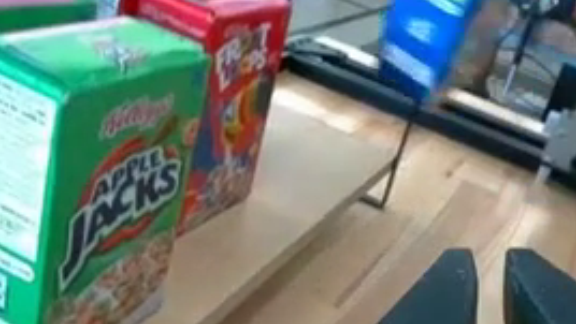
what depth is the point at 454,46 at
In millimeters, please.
334 millimeters

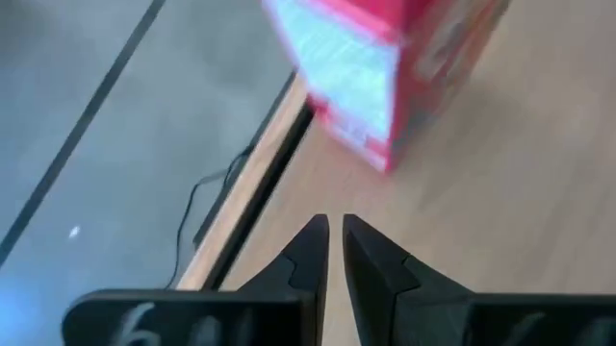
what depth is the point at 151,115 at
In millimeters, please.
1176 millimeters

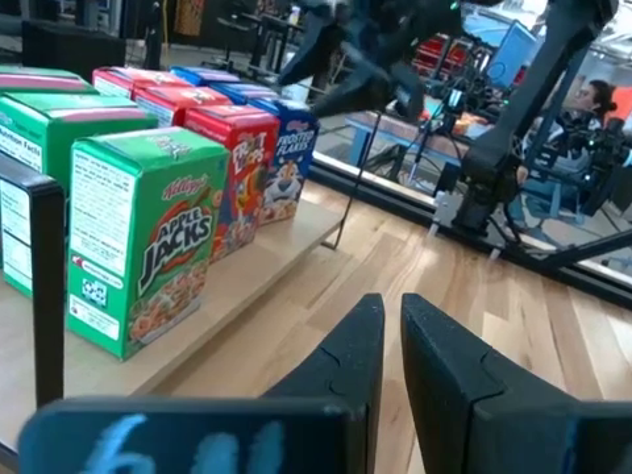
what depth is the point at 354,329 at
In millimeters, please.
81 millimeters

